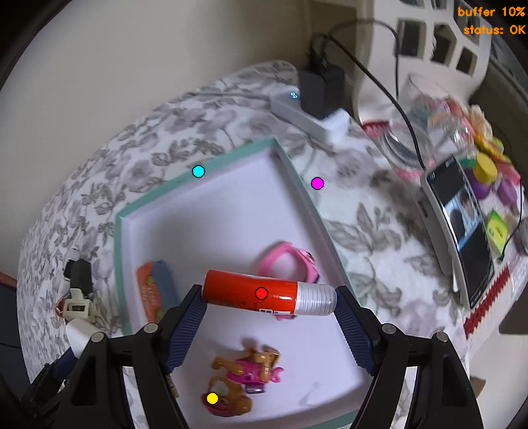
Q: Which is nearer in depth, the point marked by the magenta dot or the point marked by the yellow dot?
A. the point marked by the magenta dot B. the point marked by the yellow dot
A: B
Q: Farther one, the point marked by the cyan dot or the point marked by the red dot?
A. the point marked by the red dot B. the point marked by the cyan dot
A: B
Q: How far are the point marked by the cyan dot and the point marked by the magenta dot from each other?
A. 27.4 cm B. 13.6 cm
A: B
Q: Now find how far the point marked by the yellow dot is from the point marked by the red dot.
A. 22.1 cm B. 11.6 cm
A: B
